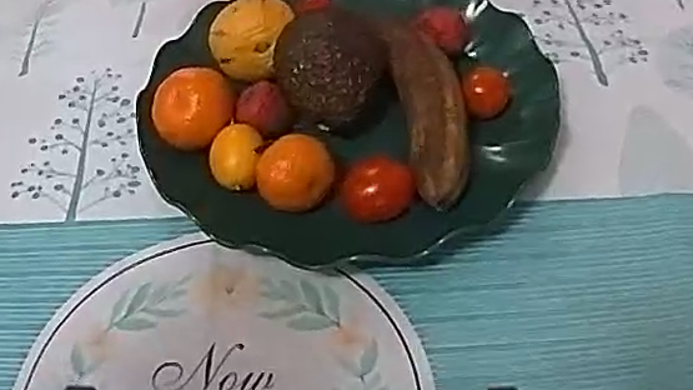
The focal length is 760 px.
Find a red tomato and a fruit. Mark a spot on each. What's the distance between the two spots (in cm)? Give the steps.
Red tomato: pixel (373, 185), depth ≈ 38.0 cm
Fruit: pixel (194, 101), depth ≈ 41.2 cm
Offset across the image ≈ 10.5 cm
Depth offset = 41.2 - 38.0 = 3.2 cm
Total distance = √(offset across the image² + depth offset²) = √(10.5² + 3.2²) = 11.0 cm
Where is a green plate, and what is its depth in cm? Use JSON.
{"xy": [512, 146], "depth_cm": 39.6}
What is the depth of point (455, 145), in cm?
38.2
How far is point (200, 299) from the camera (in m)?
0.382
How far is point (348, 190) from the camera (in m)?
0.386
